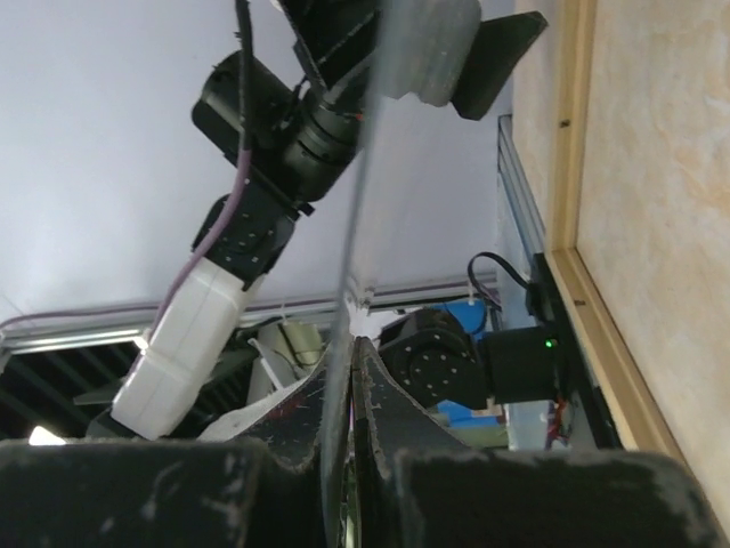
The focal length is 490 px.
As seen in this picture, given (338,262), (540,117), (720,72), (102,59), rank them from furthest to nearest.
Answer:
(338,262) → (102,59) → (540,117) → (720,72)

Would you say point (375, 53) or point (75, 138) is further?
point (75, 138)

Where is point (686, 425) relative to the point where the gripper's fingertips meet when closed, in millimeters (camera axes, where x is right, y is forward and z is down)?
(149, 71, 47)

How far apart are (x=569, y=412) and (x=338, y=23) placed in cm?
32.9

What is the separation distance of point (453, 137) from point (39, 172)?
0.541m

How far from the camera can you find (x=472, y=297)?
0.791 meters

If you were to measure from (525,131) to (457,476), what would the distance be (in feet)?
1.595

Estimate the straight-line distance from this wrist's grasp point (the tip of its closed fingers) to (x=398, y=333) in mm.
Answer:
289

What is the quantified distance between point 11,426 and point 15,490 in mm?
2812

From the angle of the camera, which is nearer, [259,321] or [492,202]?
[492,202]

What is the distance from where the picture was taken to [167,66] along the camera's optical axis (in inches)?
21.19

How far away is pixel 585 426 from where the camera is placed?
1.156ft

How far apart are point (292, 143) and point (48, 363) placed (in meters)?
2.622

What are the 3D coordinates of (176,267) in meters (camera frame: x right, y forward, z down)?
(-0.300, 0.784, -0.010)

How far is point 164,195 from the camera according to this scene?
0.676 m

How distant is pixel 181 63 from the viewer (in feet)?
1.759

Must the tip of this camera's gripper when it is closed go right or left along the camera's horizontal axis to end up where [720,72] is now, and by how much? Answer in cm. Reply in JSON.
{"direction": "right", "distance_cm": 12.2}

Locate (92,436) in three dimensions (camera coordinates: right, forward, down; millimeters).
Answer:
(-239, 428, 143)

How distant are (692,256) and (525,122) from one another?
0.994 ft

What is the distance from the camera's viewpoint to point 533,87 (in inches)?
16.31

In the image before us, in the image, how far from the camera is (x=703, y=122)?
176 millimetres

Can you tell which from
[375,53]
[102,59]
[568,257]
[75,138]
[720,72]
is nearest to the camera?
[720,72]

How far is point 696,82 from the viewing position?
17.7cm

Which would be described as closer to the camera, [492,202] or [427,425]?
[427,425]

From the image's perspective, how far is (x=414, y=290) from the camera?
0.801 meters

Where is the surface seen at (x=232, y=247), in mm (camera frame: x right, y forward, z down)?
(-104, 388, -21)

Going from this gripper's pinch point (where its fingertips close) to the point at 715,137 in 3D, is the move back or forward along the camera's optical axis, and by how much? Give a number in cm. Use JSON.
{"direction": "forward", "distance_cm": 2.2}
